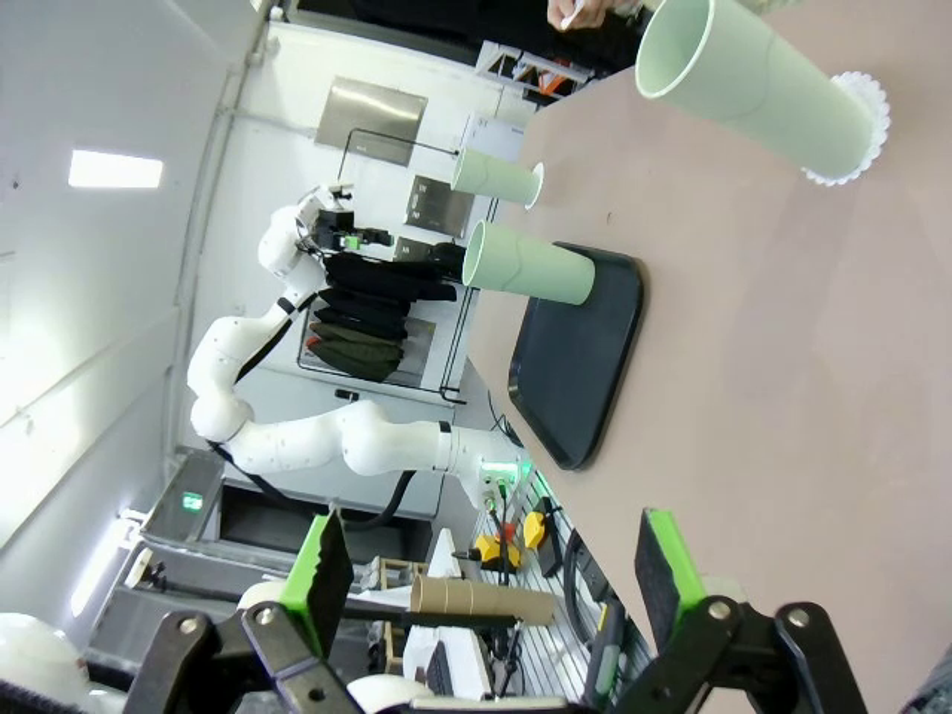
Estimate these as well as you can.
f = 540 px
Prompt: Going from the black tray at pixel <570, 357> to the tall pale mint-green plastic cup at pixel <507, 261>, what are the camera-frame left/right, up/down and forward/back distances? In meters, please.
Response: left: 0.086 m, up: 0.114 m, back: 0.070 m

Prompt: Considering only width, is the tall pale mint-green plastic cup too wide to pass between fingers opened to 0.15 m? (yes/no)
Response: no

